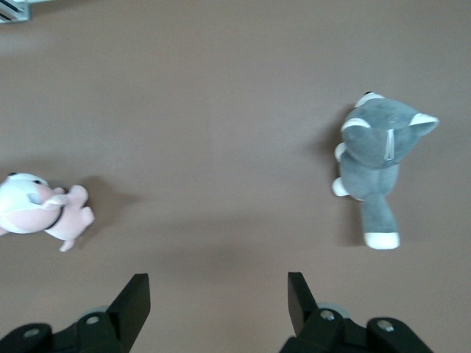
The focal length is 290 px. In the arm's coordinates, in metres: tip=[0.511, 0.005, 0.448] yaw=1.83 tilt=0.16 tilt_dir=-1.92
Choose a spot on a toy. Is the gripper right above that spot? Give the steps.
Toy: pixel (381, 130)
Spot straight below the gripper: (258, 199)
Offset right in the image ≈ 0.198 m
Offset up in the image ≈ 0.123 m
Image right, in the arm's axes = (cos(yaw), sin(yaw)) = (cos(1.83), sin(1.83)) = (-0.256, 0.967)
Image up, in the arm's axes = (-sin(yaw), cos(yaw)) = (-0.967, -0.256)
Move = offset right · image right + offset up · image up = 0.198 · (-0.256, 0.967) + 0.123 · (-0.967, -0.256) = (-0.170, 0.160) m
New position = tip + move = (0.511, 0.005) + (-0.170, 0.160) = (0.341, 0.165) m
Distance to move = √((-0.170)² + 0.160²) = 0.233 m
Lined up (within 0.02 m)? 0.233 ≥ 0.02, so no
